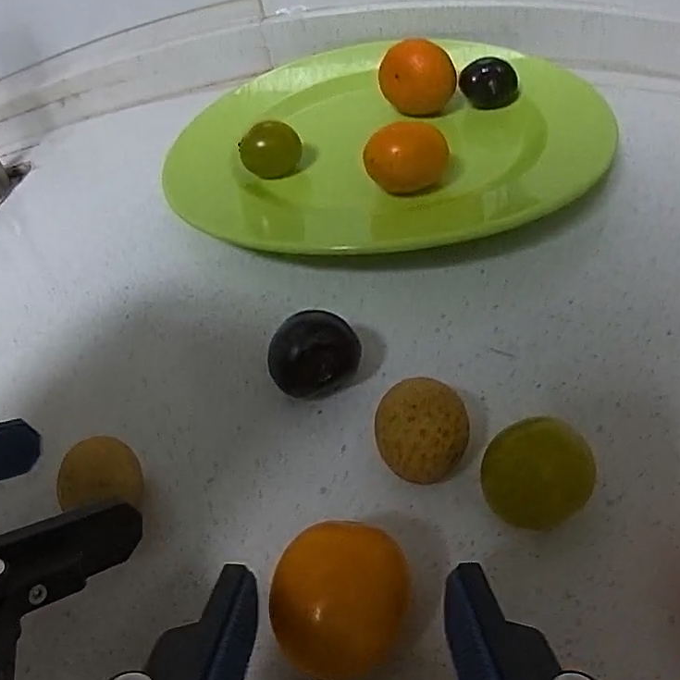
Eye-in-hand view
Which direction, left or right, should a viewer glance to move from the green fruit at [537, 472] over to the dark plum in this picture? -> left
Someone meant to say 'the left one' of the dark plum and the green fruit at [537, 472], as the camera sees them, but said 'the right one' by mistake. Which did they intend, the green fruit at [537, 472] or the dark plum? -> the dark plum
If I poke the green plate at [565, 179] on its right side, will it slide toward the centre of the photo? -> yes
